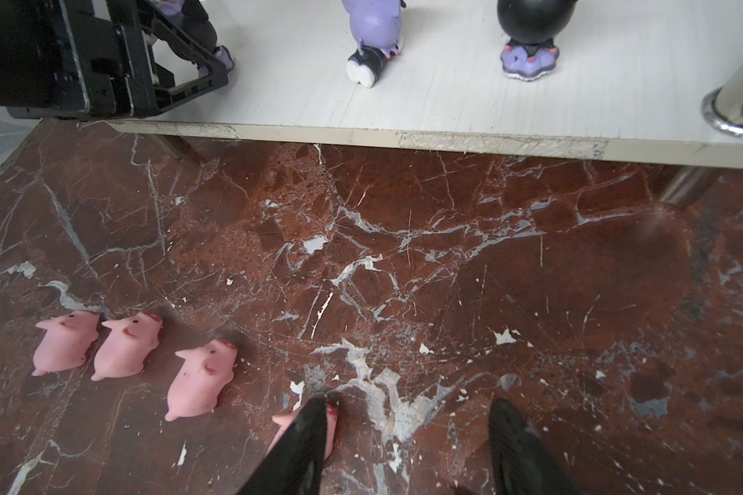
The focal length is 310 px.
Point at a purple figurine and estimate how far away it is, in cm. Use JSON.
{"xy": [376, 21], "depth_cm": 19.9}
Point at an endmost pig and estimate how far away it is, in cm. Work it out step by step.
Position in the image: (60, 354)
Edge pixels: (59, 317), (71, 368)
Size in the image = √((71 - 59)² + (368 - 317)²) = 52 px
Real size ≈ 4.0 cm
Distance from the camera = focal length × real size / size in the image = 310 × 4.0 / 52 = 23.8 cm
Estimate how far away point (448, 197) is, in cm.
24.4
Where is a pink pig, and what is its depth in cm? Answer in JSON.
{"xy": [206, 373], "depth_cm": 20.2}
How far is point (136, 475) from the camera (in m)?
0.211
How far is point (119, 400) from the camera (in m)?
0.239
